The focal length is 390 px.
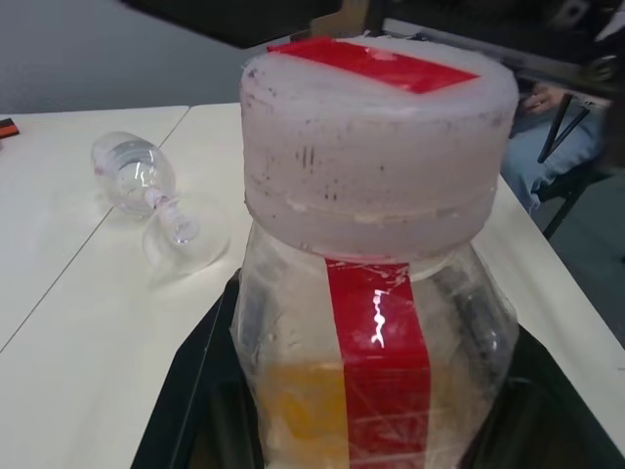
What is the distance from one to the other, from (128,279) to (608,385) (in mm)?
334

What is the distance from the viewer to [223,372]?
6.0cm

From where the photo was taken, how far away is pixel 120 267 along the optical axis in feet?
1.046

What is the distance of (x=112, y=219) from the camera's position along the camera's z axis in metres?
0.375

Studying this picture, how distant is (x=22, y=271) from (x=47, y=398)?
0.145 m

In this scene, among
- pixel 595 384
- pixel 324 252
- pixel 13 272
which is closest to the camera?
pixel 324 252

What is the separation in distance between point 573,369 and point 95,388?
290 mm

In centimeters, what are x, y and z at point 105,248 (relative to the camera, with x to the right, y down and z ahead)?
(-18.5, 1.2, 34.0)

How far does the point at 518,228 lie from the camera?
33.2 cm

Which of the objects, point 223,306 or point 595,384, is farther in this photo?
point 595,384

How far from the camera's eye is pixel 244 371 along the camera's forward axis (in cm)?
6.2

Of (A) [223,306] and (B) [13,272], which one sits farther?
(B) [13,272]

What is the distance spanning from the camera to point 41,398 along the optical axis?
23.1cm

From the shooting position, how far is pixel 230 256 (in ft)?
1.044

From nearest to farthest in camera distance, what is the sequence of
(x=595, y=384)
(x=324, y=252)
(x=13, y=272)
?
(x=324, y=252) < (x=595, y=384) < (x=13, y=272)

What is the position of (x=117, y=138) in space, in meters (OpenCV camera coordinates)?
(-0.189, -0.094, 0.368)

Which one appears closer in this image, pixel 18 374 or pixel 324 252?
pixel 324 252

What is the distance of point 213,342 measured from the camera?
66 mm

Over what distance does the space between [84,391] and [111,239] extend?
15.4 centimetres

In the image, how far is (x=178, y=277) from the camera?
0.304 m

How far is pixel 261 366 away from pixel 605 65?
95mm

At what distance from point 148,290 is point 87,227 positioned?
5.01 inches

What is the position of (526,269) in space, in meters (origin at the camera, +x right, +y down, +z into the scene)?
(0.163, 0.026, 0.293)
